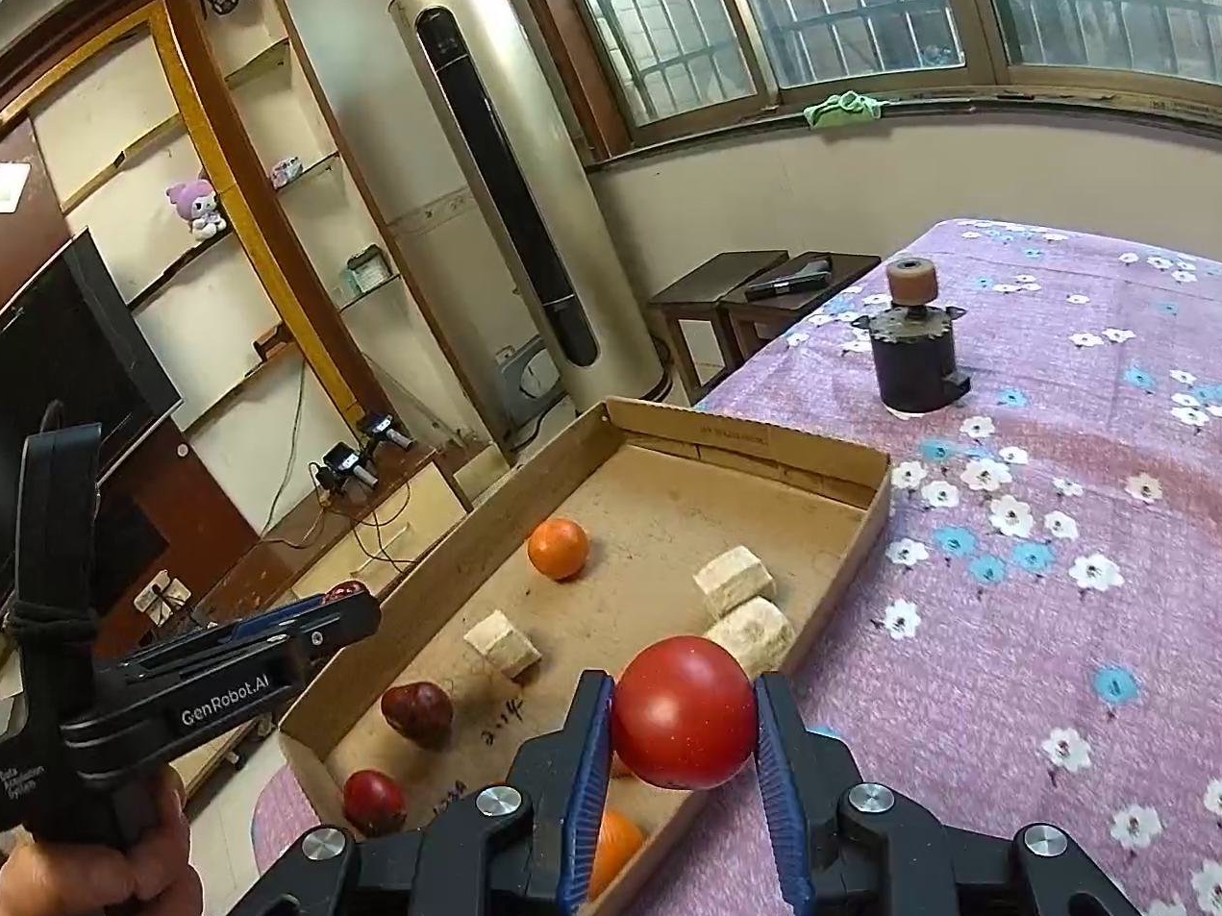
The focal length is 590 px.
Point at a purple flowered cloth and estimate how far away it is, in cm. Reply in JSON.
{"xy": [1135, 622], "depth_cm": 20.3}
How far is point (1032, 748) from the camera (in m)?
0.187
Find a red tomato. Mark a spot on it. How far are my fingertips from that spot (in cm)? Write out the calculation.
Where the fingertips would meet: at (684, 699), depth ≈ 12.9 cm
Red tomato: at (682, 708), depth ≈ 10.4 cm
Ahead = object depth − fingertip depth = 10.4 − 12.9 = -2.5 cm
Right of the fingertips ≈ -0.1 cm
Down from the fingertips ≈ -0.5 cm
Straight-line distance = √(ahead² + right² + down²) = √((-2.5)² + (-0.1)² + (-0.5)²) = 2.6 cm
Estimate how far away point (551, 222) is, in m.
1.625
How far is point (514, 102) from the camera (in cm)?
137.5
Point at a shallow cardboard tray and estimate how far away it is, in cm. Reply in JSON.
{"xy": [665, 487], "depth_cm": 36.2}
